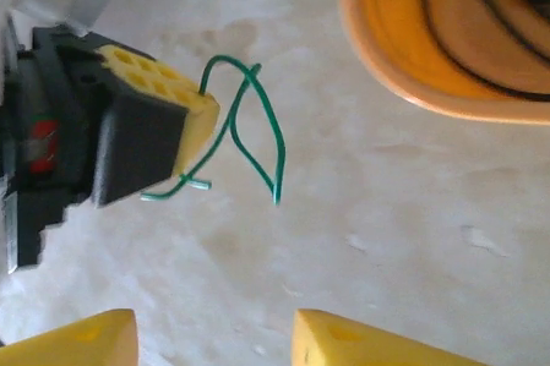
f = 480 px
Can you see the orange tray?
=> yep
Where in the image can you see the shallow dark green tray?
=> not in the image
